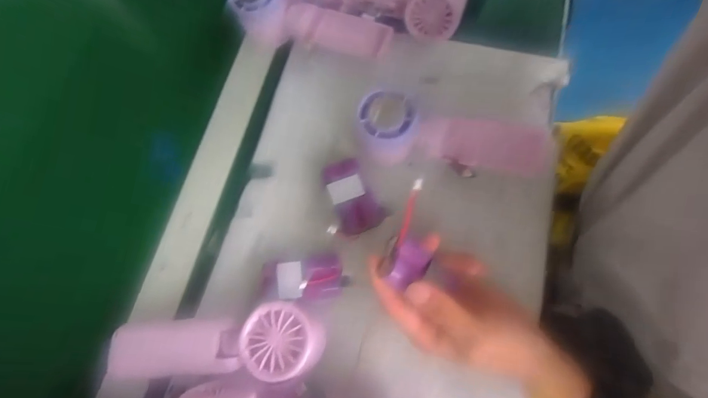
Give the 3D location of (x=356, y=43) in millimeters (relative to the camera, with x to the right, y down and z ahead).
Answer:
(3, -160, 402)

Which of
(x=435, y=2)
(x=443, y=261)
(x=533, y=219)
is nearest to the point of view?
(x=443, y=261)

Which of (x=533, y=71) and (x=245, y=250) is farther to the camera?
(x=533, y=71)

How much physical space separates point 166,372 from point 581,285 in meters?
0.36

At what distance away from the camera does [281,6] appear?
1.282ft

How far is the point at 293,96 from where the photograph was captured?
1.265 ft

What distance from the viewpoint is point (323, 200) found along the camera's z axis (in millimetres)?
362

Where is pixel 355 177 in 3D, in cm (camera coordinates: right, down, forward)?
(0.1, -1.9, 35.4)

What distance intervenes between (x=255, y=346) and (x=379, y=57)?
29.3cm

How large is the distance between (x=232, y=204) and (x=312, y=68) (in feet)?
0.51

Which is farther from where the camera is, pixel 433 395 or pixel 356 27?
pixel 356 27

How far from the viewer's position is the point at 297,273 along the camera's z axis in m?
0.33

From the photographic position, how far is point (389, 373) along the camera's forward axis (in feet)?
1.05

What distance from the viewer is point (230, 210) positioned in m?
0.37

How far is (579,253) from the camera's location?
37.2 centimetres

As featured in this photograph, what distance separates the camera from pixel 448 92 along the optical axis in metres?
0.39

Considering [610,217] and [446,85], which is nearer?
[610,217]

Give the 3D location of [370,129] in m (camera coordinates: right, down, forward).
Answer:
(0.014, -0.059, 0.330)

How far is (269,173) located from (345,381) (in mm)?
197

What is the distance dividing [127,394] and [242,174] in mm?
217

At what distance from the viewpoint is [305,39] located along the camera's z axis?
0.39 metres

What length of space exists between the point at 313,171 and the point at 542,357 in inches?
9.36

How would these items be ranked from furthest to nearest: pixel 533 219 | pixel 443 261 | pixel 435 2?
pixel 435 2
pixel 533 219
pixel 443 261
